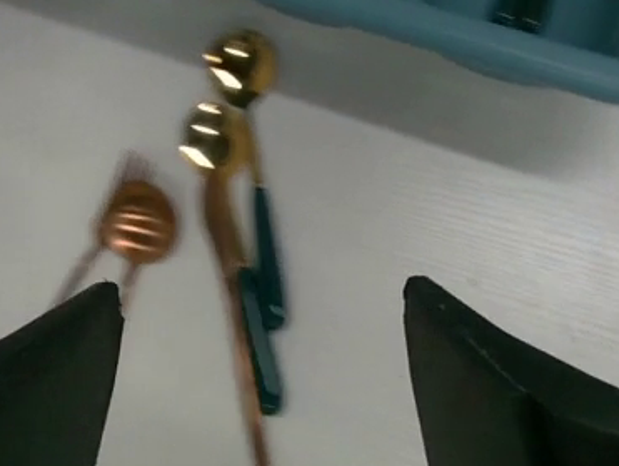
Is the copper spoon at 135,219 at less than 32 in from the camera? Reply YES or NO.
YES
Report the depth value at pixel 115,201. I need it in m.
About 0.387 m
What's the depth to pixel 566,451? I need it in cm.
About 6.4 cm
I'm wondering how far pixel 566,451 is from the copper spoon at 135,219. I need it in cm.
About 34.6 cm
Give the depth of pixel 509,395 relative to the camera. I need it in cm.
About 8.3 cm
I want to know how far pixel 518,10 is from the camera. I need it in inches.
About 15.0 in
